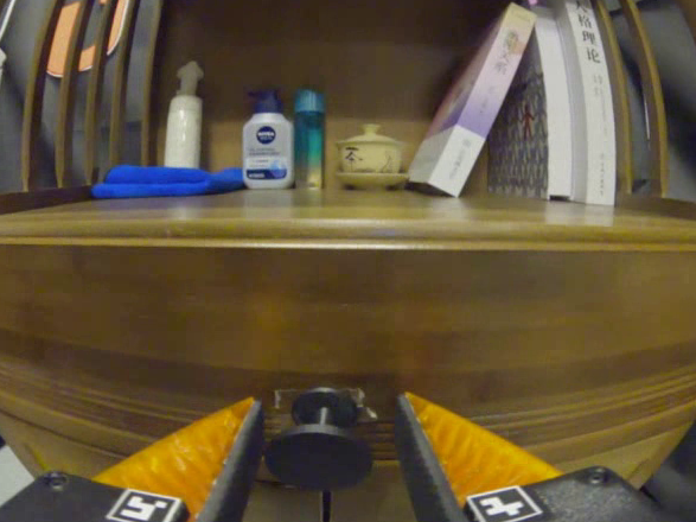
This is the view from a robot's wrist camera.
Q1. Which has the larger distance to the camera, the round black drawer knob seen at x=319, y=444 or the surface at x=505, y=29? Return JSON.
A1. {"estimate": "surface at x=505, y=29"}

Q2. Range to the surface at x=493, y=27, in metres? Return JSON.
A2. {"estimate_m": 0.293}

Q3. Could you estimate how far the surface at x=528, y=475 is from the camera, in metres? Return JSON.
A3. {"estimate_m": 0.080}

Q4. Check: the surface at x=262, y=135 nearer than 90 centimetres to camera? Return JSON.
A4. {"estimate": true}

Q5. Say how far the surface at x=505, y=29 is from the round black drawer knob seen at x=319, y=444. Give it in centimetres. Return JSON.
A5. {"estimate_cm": 38.4}

